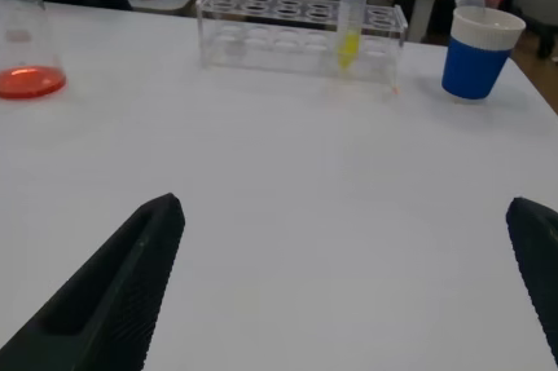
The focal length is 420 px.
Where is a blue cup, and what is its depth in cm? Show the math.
Pixel: (488, 29)
Endpoints: (448, 48), (506, 58)
Apparent size = √((506 − 448)² + (58 − 48)²) = 59 px
Physical size ≈ 6.4 cm
Depth = focal length × physical size ÷ apparent size = 420 × 6.4 ÷ 59 = 45.6 cm
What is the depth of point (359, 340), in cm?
25.4
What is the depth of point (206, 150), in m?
0.384
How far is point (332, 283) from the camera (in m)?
0.284
